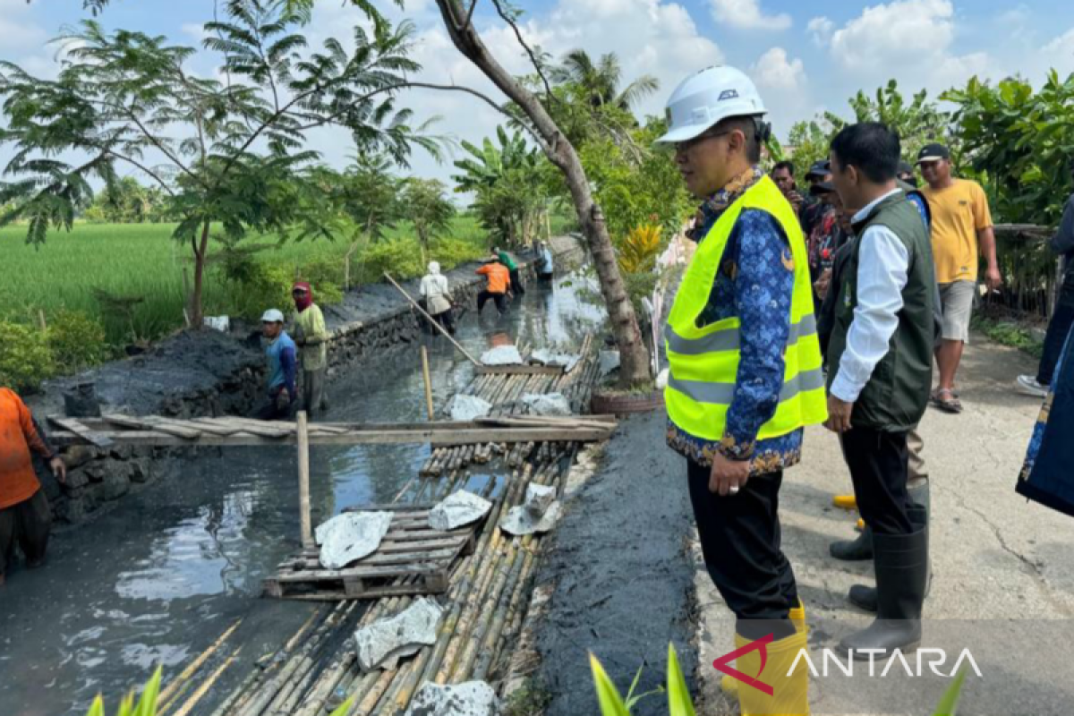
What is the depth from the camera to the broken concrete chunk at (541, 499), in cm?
514.5
